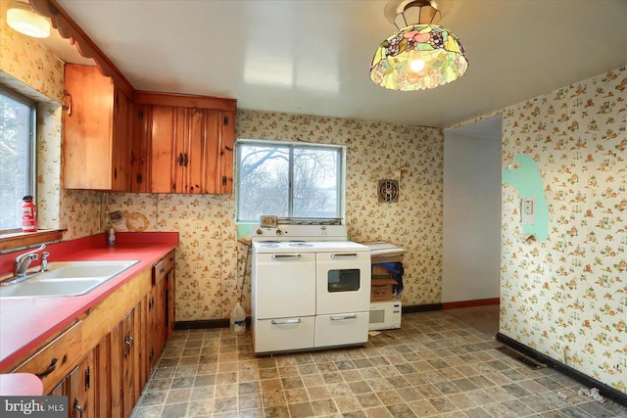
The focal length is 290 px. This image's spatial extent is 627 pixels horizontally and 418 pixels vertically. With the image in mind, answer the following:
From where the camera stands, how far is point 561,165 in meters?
2.31

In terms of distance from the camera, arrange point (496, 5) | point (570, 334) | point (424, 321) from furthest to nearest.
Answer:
point (424, 321)
point (570, 334)
point (496, 5)

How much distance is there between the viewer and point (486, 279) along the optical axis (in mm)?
3791

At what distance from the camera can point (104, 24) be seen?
161 cm

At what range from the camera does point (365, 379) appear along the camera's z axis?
2143mm

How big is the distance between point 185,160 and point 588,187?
3.27 meters

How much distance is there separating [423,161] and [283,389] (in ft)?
9.46

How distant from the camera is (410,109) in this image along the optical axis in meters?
2.90

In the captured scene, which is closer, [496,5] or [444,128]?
[496,5]

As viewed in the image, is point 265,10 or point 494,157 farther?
point 494,157

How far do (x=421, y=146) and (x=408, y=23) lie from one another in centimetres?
222

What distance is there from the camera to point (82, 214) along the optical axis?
232 cm

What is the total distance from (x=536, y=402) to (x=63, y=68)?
3.99 meters

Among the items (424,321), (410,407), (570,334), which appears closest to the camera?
(410,407)

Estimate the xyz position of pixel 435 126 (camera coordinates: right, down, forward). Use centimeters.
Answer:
(151, -102, 355)

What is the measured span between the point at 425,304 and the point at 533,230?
154 cm

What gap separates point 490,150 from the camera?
3.76 metres

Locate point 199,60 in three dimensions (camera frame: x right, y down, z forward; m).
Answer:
(-0.79, -1.03, 1.99)

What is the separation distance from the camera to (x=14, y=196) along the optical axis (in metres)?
1.80

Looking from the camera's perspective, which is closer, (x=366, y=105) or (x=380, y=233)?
(x=366, y=105)

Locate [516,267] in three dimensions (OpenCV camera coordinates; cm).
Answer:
(190, 55, 268)

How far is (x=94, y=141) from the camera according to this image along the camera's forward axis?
6.92ft

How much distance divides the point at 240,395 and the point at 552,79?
10.5ft
